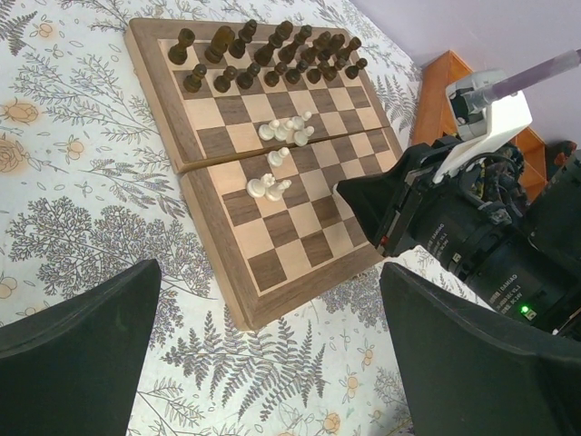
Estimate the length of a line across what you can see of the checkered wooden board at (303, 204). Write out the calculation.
Actual size ≈ 13.3 cm
Edges: (287, 157), (332, 286)
Apparent size = √((332 - 287)² + (286 - 157)²) = 137 px
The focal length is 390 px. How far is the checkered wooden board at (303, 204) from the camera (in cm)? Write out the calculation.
Depth = focal length · actual size / apparent size = 390 · 13.3 / 137 = 37.9 cm
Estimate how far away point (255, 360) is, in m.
0.339
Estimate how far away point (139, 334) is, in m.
0.127
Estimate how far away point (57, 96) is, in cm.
31.5
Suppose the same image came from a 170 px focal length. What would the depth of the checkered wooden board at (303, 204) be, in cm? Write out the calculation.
Depth = focal length · actual size / apparent size = 170 · 13.3 / 137 = 16.5 cm
